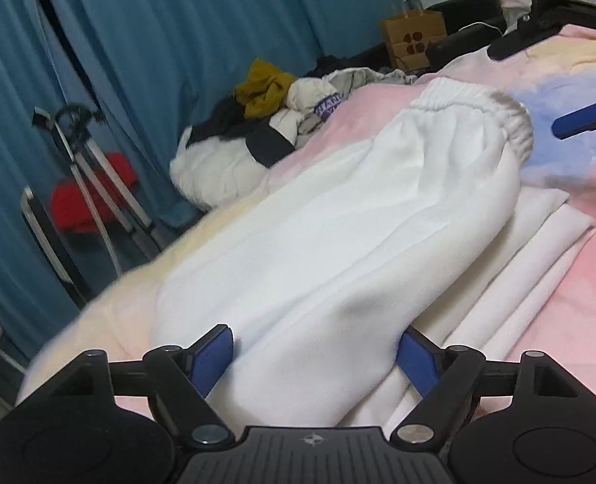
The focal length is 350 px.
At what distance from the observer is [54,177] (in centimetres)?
124.1

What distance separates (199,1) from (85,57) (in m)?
0.542

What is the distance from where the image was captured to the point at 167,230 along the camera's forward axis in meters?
1.411

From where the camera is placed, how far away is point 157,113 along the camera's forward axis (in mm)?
1343

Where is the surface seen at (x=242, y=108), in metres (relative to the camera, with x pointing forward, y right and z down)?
(1.205, -0.203, -0.481)

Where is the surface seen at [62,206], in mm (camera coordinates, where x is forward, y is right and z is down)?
(1166, -929, -143)

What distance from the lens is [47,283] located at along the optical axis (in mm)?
1339

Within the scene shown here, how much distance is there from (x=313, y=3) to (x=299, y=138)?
0.897m

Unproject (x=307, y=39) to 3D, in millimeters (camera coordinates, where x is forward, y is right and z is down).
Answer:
(1487, 35, -960)

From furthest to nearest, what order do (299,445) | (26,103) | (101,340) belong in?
(26,103)
(101,340)
(299,445)

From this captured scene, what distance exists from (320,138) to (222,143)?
0.712m

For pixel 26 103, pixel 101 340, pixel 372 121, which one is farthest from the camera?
pixel 26 103

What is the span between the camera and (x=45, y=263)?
131.5 cm

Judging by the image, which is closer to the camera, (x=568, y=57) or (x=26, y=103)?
(x=568, y=57)

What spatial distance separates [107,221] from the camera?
1307 millimetres

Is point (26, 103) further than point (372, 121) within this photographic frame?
Yes

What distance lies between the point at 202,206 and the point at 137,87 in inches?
27.31

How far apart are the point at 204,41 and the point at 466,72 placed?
1.189 metres

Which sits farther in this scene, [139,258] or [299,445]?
[139,258]

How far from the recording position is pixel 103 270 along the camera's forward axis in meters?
1.393

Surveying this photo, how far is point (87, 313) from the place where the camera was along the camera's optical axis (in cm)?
48.5

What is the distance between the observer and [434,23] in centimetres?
133.4

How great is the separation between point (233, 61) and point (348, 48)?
22.95 inches
